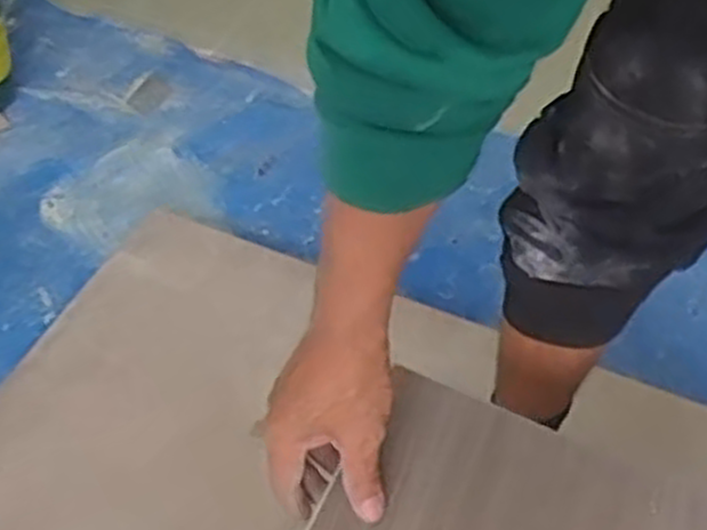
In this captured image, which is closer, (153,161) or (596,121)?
(596,121)

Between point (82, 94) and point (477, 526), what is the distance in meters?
0.994

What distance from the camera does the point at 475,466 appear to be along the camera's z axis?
58.8cm

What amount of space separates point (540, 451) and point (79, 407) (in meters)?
0.512

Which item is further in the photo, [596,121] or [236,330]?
[236,330]

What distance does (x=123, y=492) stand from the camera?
33.64 inches

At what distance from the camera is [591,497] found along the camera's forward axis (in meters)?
0.593

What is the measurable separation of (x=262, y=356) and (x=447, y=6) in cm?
68.9

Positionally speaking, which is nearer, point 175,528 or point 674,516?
point 674,516

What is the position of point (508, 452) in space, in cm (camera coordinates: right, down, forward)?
(10.5, 12.8, 60.4)

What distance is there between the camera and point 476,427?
60.9 cm

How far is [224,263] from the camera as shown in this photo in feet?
3.534

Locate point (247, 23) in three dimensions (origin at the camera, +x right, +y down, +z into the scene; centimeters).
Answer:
(-18.5, -41.8, 150.0)

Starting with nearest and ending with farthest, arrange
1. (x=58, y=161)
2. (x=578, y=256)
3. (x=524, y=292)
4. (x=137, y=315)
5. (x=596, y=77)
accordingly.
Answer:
(x=596, y=77) → (x=578, y=256) → (x=524, y=292) → (x=137, y=315) → (x=58, y=161)

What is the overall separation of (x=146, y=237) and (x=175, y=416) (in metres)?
0.253

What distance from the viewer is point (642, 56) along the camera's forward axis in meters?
0.549

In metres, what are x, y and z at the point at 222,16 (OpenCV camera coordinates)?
(-0.229, -0.431, 1.502)

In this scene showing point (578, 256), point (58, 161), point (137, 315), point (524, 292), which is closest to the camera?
point (578, 256)

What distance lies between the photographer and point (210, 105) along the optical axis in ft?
4.373

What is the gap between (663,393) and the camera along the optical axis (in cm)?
101.7

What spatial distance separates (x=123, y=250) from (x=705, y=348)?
0.727m

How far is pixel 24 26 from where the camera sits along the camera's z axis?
1.379 meters

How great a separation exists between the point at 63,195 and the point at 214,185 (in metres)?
0.208
